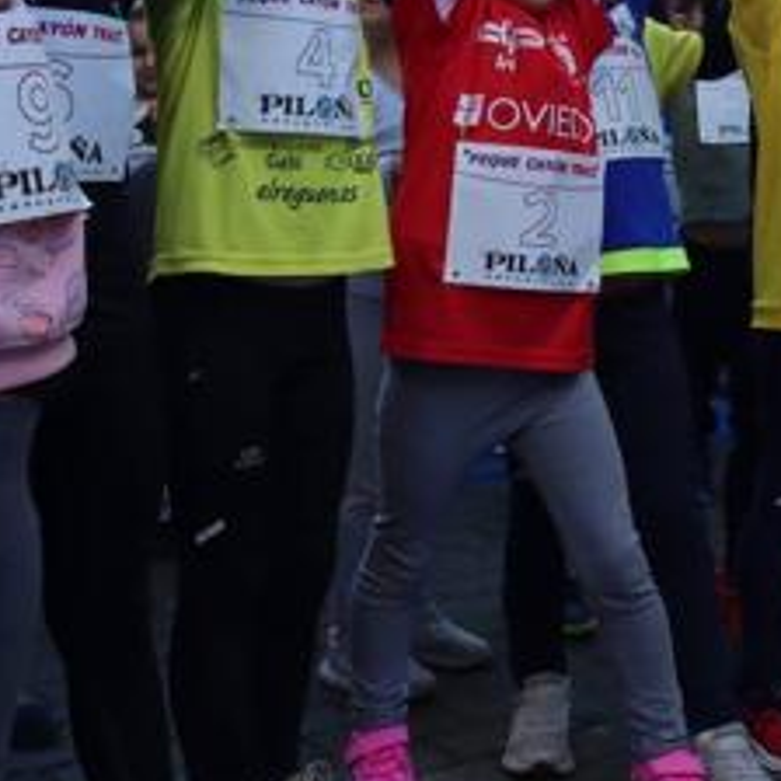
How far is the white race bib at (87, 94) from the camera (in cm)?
290.6
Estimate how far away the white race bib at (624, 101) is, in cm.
395.5
